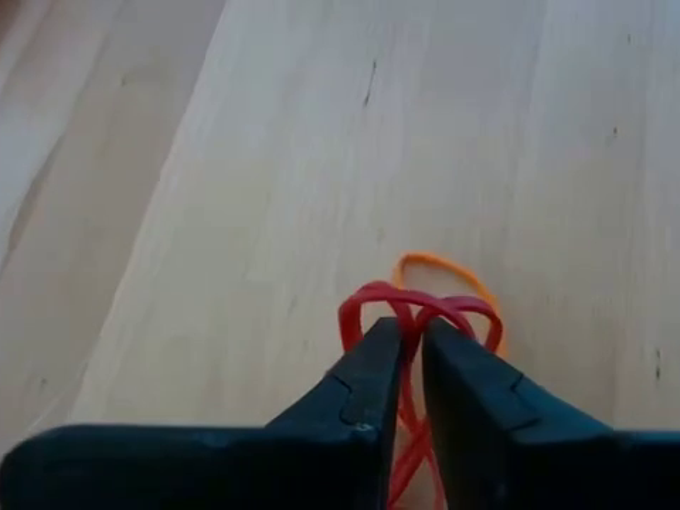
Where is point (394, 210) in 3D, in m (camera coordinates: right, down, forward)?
(0.021, -0.017, 0.175)

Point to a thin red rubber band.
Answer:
[415,308]

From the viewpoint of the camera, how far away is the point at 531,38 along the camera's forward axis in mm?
191

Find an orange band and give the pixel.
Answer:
(456, 272)

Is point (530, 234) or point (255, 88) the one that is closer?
point (530, 234)

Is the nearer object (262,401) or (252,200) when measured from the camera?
(262,401)

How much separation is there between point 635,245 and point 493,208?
5.1cm

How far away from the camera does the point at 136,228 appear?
0.180 metres

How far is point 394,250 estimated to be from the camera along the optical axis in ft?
0.553

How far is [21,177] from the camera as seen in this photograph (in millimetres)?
191

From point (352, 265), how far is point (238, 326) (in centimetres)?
4.6

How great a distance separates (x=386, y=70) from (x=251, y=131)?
0.062 meters

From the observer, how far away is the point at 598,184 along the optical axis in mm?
168

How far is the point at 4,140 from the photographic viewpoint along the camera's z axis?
198 mm

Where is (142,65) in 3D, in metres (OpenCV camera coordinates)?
(-0.085, -0.082, 0.203)

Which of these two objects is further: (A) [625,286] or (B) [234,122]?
(B) [234,122]

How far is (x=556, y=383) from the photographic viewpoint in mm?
149

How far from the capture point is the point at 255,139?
0.616ft

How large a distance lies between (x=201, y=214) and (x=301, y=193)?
3.9 centimetres
